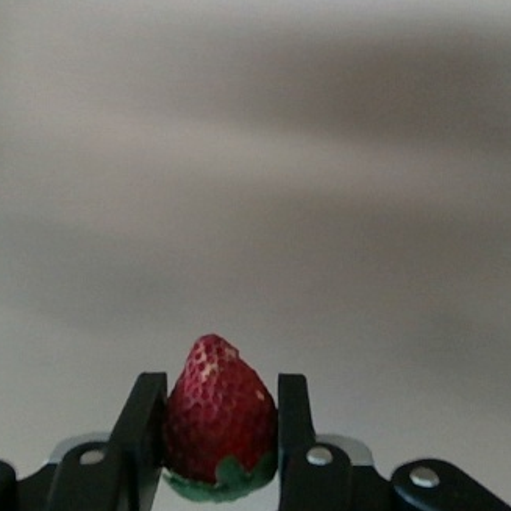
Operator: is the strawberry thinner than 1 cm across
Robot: no
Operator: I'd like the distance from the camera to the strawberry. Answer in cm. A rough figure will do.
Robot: 13 cm
